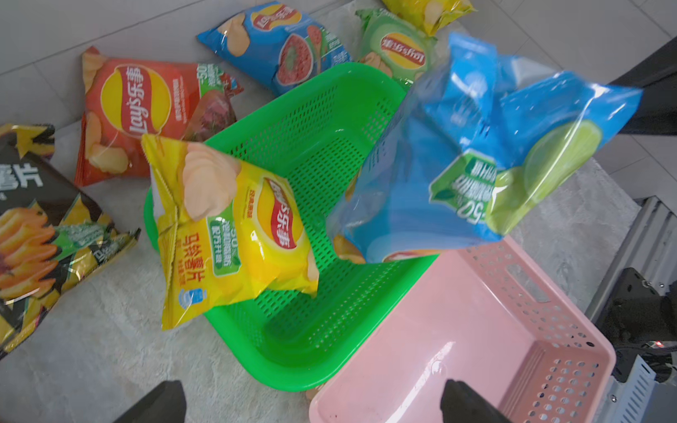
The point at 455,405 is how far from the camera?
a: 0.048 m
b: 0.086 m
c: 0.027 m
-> b
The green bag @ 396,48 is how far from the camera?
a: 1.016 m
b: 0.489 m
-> b
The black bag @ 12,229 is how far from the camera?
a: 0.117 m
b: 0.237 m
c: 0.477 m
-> b
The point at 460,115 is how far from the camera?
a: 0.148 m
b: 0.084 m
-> a
